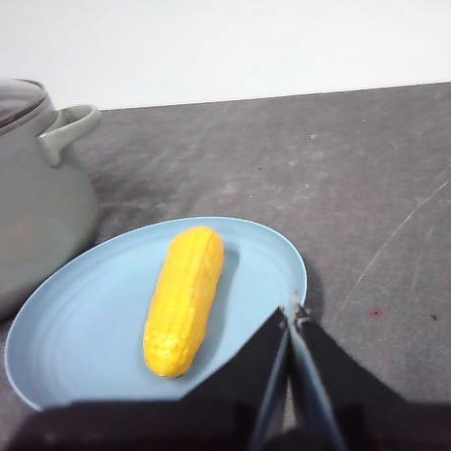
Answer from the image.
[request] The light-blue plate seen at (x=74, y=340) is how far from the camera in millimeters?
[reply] 304 millimetres
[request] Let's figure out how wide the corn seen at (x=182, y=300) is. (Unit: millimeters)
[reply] 37 millimetres
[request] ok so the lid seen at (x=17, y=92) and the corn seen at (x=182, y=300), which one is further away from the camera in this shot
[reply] the lid
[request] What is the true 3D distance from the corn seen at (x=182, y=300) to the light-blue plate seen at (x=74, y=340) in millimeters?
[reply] 92 millimetres
